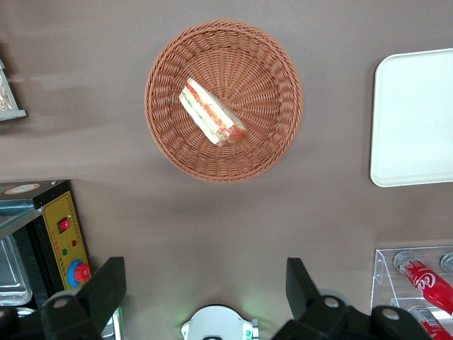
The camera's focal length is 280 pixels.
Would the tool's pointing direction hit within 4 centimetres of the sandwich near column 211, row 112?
No
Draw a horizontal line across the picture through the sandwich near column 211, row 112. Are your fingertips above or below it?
Below
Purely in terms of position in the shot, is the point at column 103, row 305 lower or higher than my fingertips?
Lower
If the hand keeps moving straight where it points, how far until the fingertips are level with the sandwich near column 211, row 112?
About 32.3 centimetres
